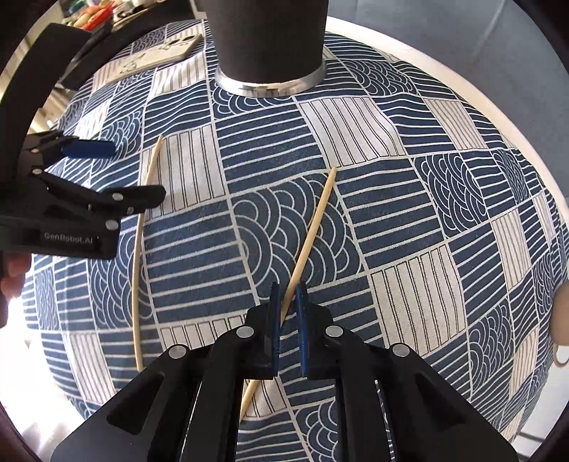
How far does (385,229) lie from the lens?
136mm

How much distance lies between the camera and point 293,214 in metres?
0.139

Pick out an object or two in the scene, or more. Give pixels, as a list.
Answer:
- counter (490, 117)

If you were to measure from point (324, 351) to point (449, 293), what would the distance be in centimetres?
11.8

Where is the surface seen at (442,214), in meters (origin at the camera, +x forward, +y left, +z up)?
(0.138, -0.123, 0.017)

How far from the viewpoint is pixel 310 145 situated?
5.98 inches

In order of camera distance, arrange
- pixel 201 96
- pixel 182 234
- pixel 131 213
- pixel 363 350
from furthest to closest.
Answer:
pixel 201 96 > pixel 182 234 > pixel 131 213 > pixel 363 350

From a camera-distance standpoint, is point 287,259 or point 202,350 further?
point 287,259

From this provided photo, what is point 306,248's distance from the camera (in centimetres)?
13.3

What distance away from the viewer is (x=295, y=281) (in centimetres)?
12.8

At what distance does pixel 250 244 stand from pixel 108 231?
0.084 metres

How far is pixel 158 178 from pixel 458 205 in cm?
24.6

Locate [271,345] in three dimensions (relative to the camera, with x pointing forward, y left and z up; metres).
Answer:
(0.075, 0.005, -0.041)

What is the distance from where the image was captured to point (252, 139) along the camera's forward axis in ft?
0.507

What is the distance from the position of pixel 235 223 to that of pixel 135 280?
8.6cm

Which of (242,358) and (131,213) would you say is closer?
(242,358)

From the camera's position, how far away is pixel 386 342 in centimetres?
11.8

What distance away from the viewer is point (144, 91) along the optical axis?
180 millimetres
